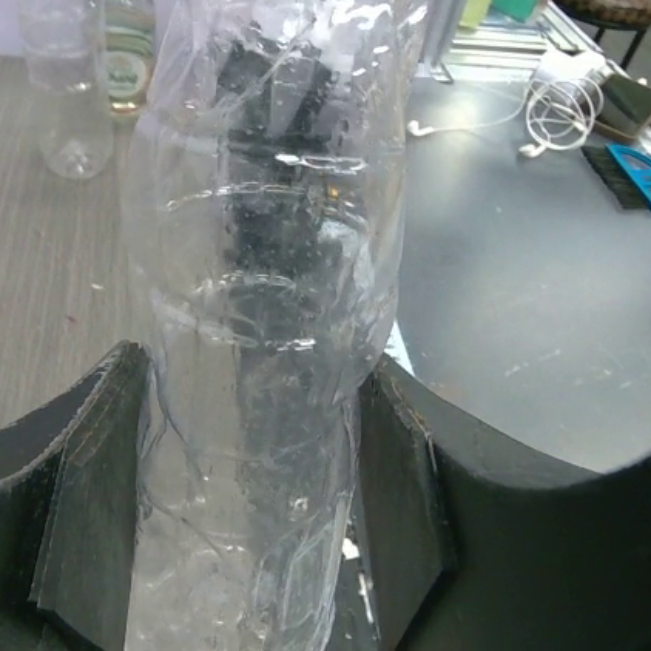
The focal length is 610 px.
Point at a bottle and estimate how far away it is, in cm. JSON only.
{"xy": [261, 207], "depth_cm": 11.7}
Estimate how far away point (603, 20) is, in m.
1.443
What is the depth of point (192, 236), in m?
0.119
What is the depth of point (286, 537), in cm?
13.6
